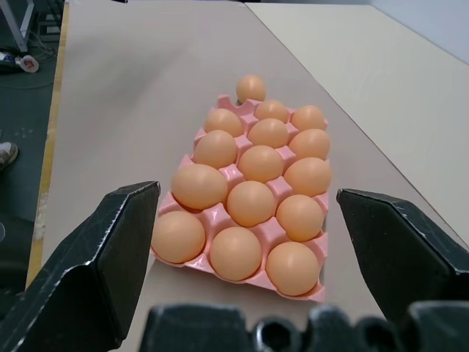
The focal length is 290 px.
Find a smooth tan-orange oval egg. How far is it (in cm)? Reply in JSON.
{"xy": [199, 186], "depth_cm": 23.7}
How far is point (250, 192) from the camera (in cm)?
23.5
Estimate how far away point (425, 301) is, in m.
0.061
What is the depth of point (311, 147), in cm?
29.4
